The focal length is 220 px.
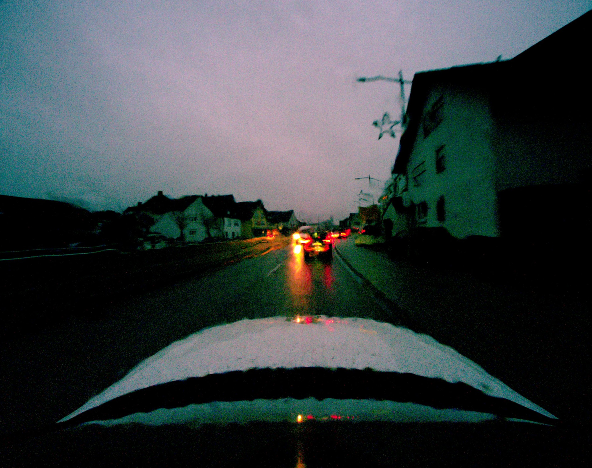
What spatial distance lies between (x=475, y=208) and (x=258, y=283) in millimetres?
10069

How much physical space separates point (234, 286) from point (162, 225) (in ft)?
135

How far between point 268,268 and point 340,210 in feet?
48.2

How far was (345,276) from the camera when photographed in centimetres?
781

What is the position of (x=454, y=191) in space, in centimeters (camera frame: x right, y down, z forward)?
(812, -214, 1163)

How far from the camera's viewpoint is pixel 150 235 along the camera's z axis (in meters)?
37.8

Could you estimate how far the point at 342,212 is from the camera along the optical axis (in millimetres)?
22983

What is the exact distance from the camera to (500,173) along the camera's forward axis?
8669 mm

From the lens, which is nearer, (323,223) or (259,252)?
(323,223)

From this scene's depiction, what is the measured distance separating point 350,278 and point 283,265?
13.6ft

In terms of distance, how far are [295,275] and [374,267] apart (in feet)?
11.0

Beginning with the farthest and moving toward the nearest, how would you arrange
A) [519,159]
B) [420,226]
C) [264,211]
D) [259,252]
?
[264,211] → [259,252] → [420,226] → [519,159]

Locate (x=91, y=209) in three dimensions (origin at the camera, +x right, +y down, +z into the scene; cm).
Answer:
(-1475, -163, 1564)

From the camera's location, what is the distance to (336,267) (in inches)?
387

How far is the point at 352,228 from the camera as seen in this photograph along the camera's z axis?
2282cm

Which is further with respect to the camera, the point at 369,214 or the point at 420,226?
the point at 369,214

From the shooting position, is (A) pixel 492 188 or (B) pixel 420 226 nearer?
(A) pixel 492 188

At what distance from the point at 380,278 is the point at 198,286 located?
5691 mm

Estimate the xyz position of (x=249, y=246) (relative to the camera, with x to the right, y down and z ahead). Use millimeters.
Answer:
(-4458, 1211, 19649)

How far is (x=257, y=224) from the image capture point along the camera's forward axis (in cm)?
7107

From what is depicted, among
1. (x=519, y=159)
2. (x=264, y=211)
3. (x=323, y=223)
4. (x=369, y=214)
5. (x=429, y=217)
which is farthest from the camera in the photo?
(x=264, y=211)

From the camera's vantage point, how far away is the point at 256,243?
2143cm

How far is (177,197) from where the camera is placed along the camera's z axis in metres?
44.5
